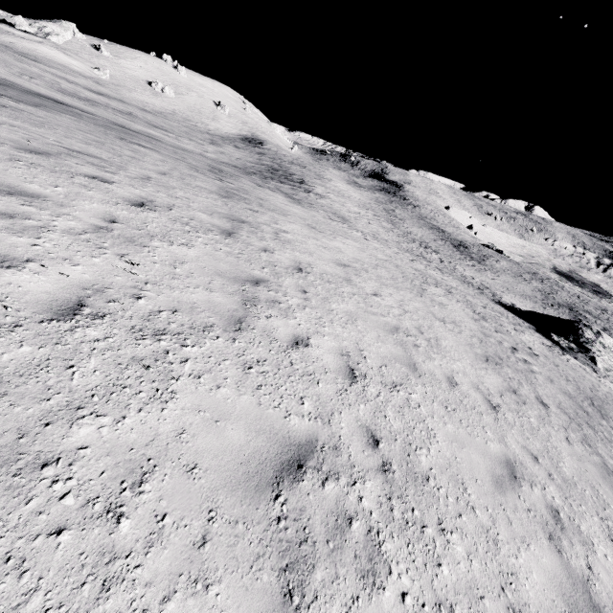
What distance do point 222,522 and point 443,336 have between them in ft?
30.5

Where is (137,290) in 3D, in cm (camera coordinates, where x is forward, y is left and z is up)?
(451, 249, 23)

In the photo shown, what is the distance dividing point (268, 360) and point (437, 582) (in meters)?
3.11

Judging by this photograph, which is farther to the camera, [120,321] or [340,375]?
[340,375]

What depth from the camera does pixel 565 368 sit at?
1584 cm

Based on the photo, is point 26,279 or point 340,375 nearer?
point 26,279

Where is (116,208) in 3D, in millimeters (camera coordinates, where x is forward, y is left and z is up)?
(6176, 3831, 1978)

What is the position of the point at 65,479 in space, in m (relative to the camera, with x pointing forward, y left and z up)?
(2.29, 1.80, -1.29)

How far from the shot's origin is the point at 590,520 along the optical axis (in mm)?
5164

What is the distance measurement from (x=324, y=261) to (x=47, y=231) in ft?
25.2

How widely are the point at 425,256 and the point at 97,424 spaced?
4134cm

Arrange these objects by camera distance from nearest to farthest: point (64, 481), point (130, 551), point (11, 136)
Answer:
point (130, 551)
point (64, 481)
point (11, 136)

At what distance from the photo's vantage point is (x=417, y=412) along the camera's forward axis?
17.8 feet

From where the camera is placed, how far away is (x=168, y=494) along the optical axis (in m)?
2.53

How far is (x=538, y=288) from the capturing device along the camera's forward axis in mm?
52031

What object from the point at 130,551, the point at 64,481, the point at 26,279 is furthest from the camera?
the point at 26,279

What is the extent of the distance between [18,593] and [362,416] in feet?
12.4

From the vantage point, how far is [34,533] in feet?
6.51

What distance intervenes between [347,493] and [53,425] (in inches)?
113

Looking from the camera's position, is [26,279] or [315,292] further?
[315,292]

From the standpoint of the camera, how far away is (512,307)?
3155 centimetres

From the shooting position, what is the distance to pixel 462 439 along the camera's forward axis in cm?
539

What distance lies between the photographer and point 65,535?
6.71 ft
